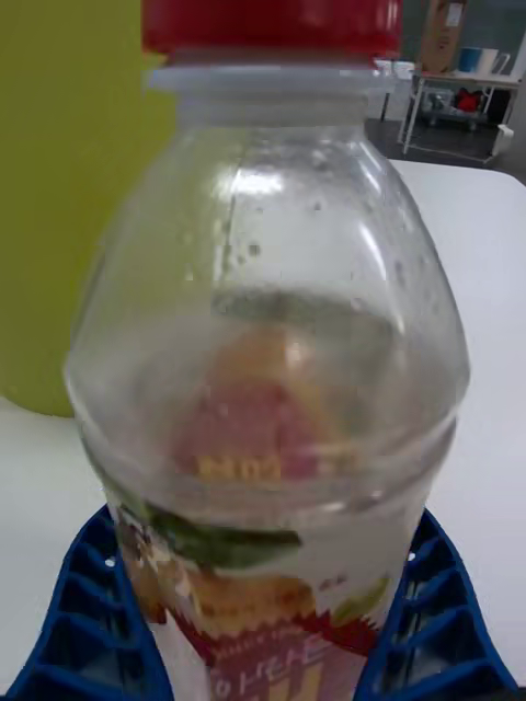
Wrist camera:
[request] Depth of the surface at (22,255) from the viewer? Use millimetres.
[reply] Maybe 186 mm.
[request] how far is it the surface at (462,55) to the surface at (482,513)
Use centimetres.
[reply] Roughly 435.9 cm.
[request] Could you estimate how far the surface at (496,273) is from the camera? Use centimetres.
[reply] Somewhere near 43.2 cm.
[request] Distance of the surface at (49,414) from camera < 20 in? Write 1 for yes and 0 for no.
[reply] 1
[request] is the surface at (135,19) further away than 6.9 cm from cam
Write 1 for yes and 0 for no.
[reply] 1
